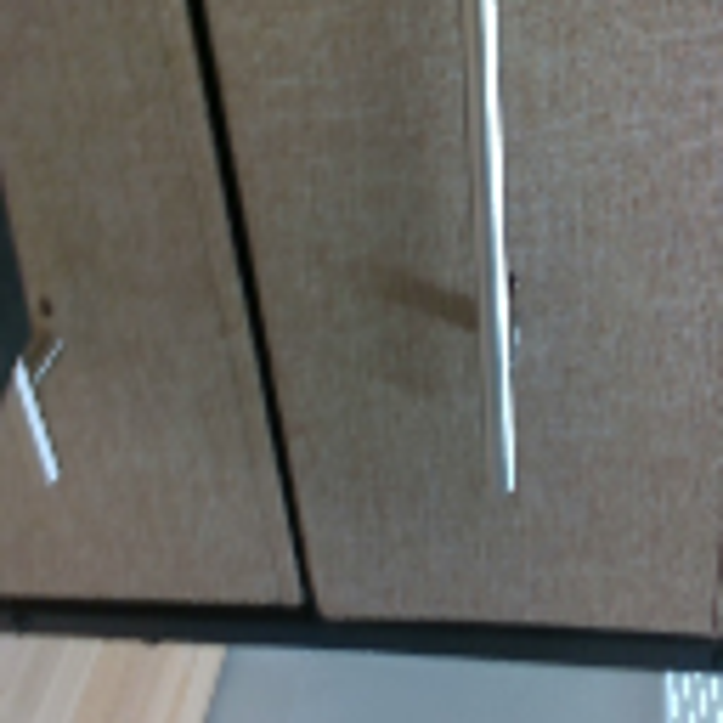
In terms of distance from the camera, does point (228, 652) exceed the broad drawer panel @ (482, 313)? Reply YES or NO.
YES

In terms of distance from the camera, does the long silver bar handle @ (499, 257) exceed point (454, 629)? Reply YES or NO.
NO

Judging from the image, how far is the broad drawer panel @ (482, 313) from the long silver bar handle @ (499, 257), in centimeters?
1.7

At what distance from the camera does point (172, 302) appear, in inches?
12.0

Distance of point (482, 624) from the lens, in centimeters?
34.4

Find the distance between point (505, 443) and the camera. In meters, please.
0.269

